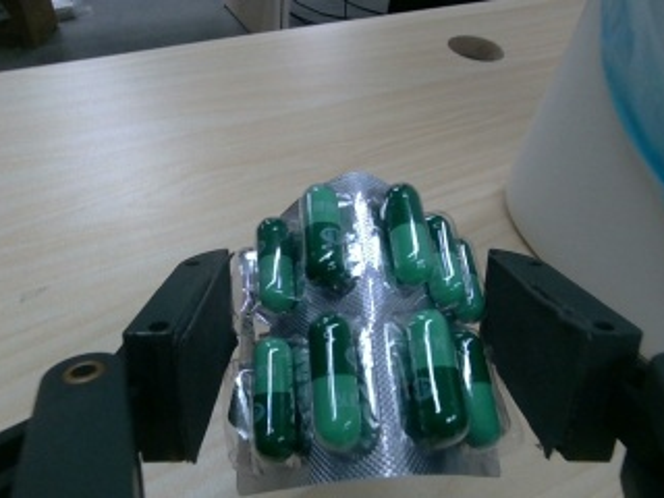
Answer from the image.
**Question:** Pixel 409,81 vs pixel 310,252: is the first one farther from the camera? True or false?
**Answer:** True

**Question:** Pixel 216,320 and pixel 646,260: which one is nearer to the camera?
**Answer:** Pixel 216,320

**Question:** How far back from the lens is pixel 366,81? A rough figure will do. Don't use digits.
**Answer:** Thirty-four centimetres

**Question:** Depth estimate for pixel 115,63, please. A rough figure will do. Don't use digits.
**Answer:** Thirty-two centimetres

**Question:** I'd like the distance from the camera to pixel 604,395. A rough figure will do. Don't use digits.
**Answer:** Seven centimetres

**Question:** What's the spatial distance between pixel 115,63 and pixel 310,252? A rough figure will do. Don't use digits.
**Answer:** Thirty-one centimetres

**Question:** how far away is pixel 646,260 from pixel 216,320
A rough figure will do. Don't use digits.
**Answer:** Eighteen centimetres

